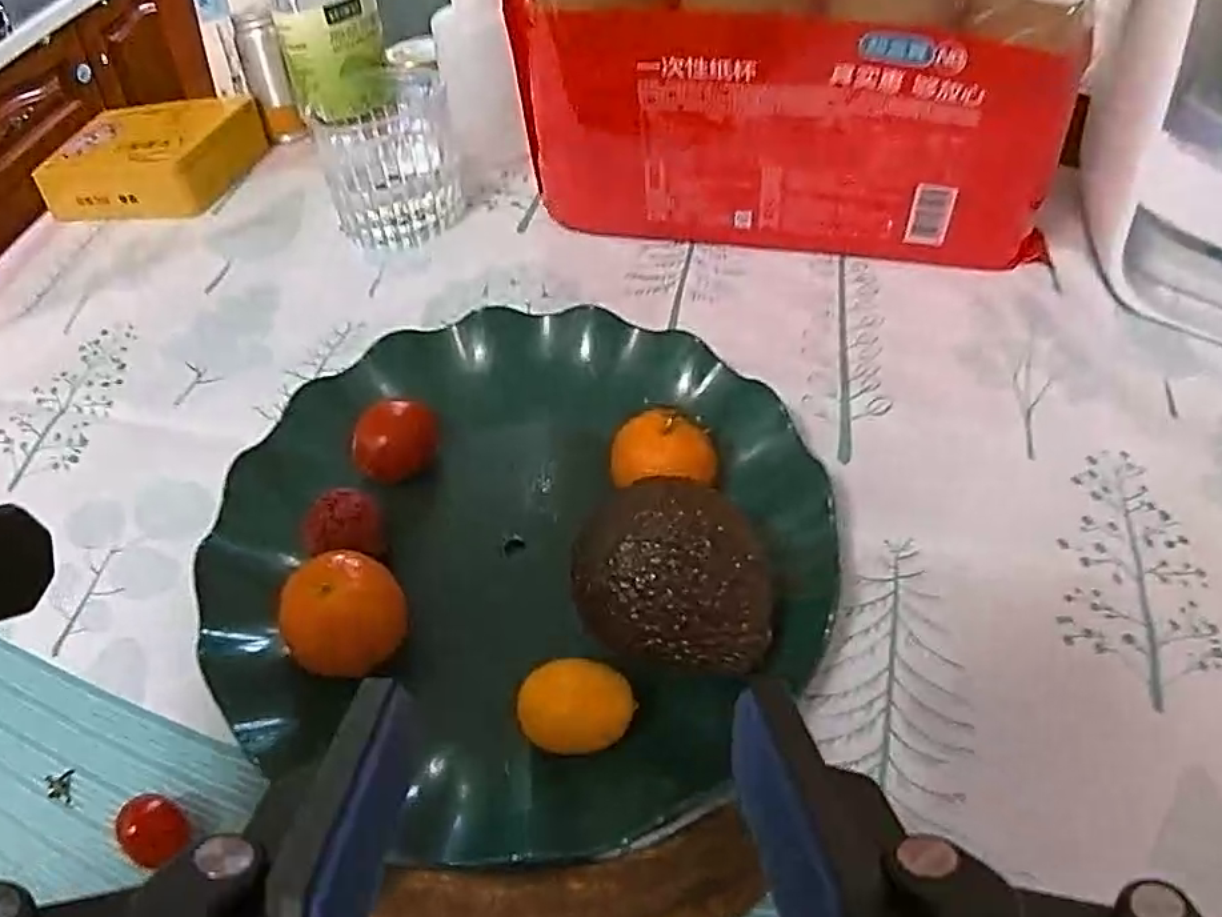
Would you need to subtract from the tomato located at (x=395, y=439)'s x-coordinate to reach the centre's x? no
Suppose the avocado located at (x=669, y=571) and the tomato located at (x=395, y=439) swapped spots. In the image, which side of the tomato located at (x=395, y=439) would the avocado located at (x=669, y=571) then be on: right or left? left
